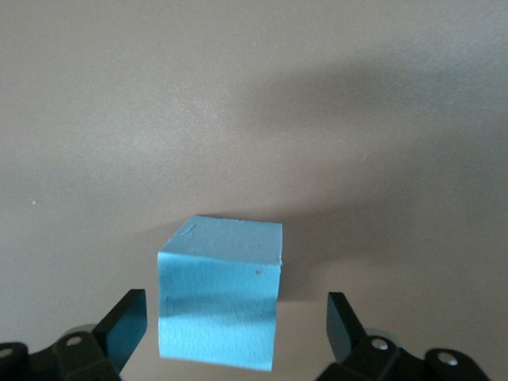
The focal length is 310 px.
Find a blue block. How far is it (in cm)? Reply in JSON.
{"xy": [219, 265], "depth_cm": 13.8}
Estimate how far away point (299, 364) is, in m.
0.22
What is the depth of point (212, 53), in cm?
17.4
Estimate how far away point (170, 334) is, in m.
0.15
